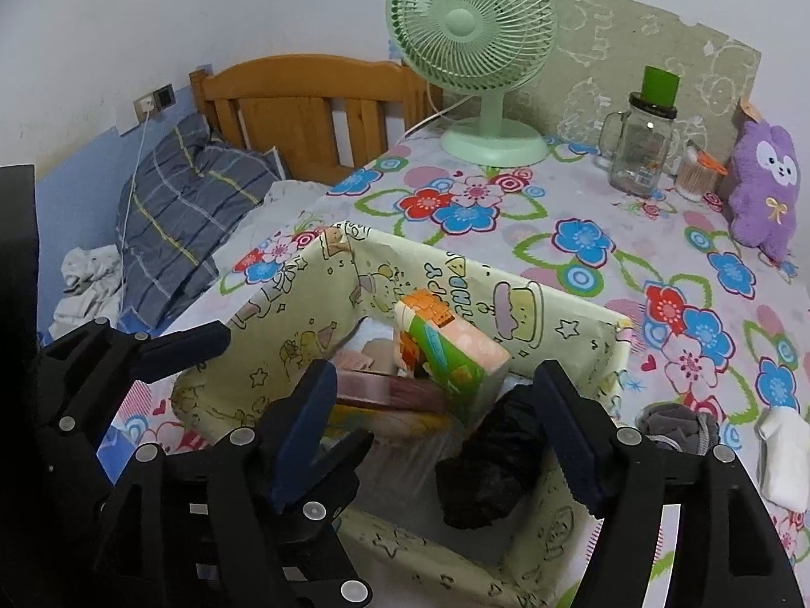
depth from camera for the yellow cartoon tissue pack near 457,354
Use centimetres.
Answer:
17.7 cm
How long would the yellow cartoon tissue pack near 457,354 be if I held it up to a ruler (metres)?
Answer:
0.078 m
